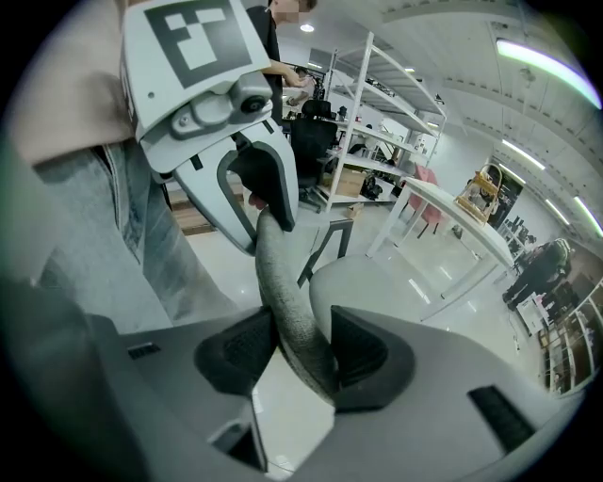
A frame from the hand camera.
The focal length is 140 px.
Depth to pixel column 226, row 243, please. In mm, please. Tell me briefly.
I'd estimate 1149 mm.
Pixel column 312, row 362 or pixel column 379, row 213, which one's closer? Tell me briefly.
Going with pixel column 312, row 362.
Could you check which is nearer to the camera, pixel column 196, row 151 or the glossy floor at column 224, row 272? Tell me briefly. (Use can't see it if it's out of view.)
Pixel column 196, row 151 is in front.
